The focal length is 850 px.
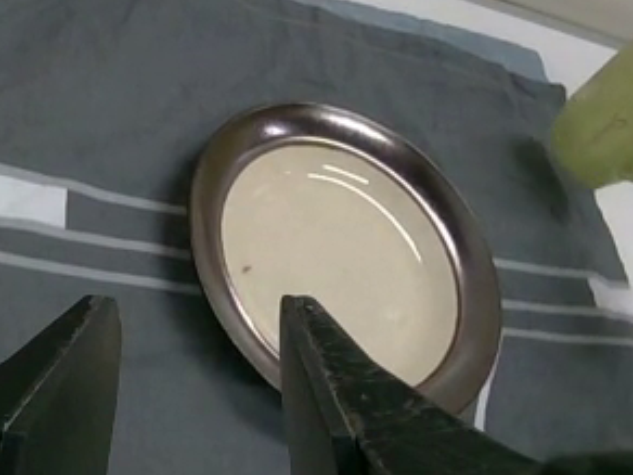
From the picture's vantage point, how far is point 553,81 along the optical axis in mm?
787

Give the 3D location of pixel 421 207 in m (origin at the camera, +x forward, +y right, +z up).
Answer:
(0.587, 0.070, 0.021)

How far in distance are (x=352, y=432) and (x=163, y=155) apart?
1.437 ft

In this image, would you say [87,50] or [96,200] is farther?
[87,50]

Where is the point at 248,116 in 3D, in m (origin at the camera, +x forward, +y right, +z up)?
(0.532, -0.044, 0.077)

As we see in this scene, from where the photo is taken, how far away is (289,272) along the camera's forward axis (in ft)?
1.689

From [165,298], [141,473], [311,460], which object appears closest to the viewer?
[311,460]

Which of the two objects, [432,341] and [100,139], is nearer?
[100,139]

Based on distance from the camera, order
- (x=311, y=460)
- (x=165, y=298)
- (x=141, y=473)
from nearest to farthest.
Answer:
(x=311, y=460), (x=141, y=473), (x=165, y=298)

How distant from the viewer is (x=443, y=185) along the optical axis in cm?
59.1

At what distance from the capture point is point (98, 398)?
12.9 centimetres

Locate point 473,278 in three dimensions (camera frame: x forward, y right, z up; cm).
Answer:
(57.1, 10.2, -2.7)

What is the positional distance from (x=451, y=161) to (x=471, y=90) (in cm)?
8.4

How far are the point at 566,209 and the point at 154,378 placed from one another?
385 mm

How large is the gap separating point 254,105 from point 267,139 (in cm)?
3.7

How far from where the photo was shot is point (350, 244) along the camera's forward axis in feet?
1.805

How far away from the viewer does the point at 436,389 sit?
1.690 ft

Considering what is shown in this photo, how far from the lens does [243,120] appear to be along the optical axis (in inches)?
20.82

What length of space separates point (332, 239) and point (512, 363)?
15.1 centimetres

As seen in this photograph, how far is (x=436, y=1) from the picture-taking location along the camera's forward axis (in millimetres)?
759

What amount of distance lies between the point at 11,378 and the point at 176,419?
0.348m

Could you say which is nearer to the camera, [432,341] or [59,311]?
[59,311]

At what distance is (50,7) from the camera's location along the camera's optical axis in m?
0.512
